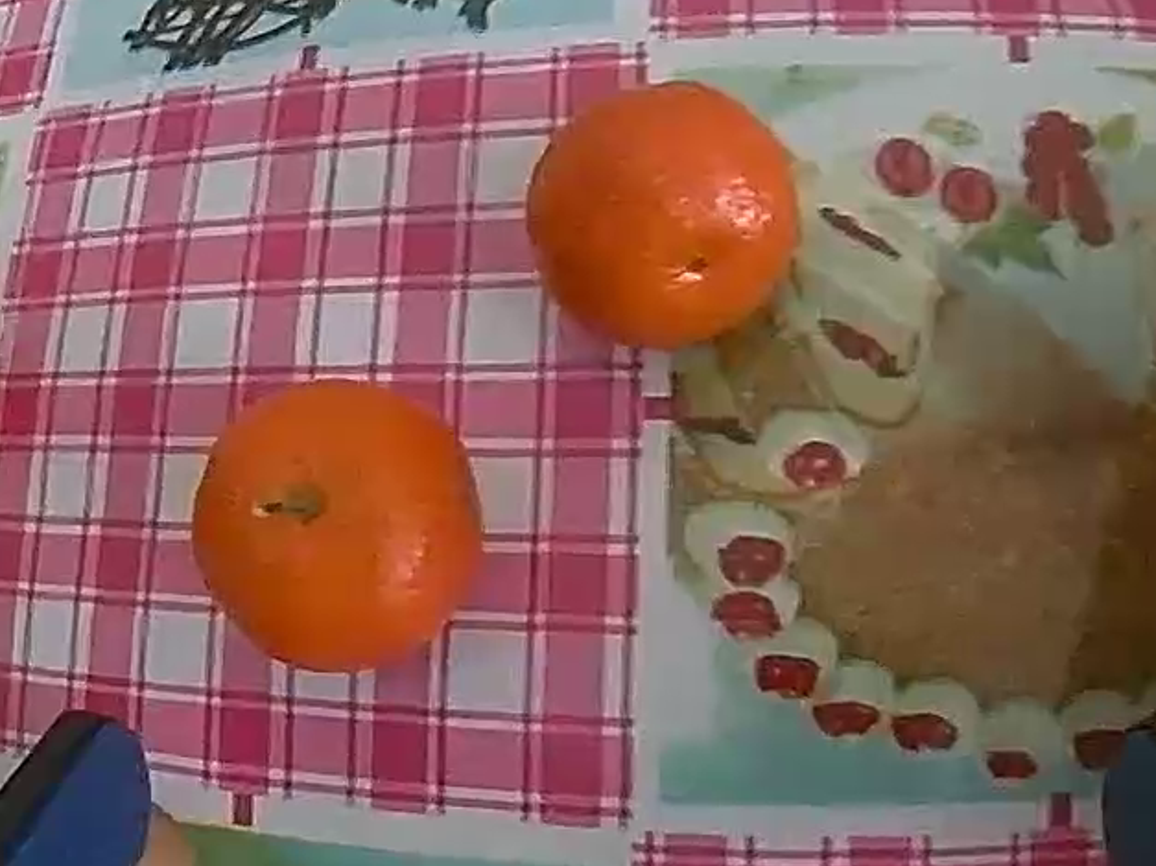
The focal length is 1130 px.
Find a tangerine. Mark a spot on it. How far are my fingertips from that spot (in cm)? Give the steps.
Where the fingertips would meet: pixel (626, 708), depth ≈ 12.9 cm
Tangerine: pixel (342, 500), depth ≈ 13.6 cm
Forward = object depth - fingertip depth = 13.6 - 12.9 = 0.7 cm
Right of the fingertips ≈ -3.5 cm
Down from the fingertips ≈ -2.4 cm
Distance = sqrt(forward^2 + right^2 + down^2) = sqrt(0.7^2 + (-3.5)^2 + (-2.4)^2) = 4.3 cm
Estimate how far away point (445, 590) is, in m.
0.143
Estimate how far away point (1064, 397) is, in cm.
15.6
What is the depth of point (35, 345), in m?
0.185
